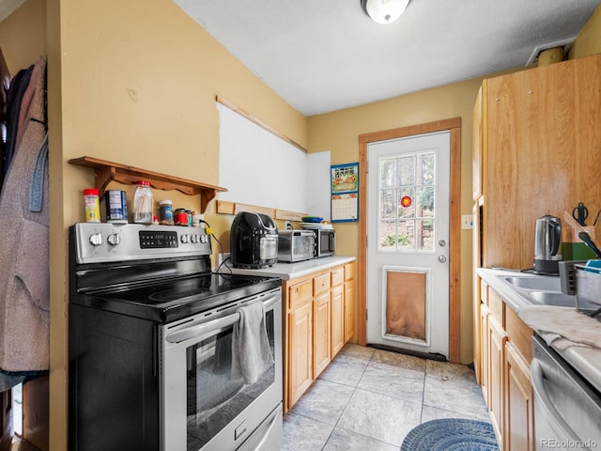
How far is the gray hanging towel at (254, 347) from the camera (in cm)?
114.2
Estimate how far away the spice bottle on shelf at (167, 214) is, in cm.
144.0
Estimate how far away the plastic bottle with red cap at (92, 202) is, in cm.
112.1
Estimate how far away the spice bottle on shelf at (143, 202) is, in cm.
132.2
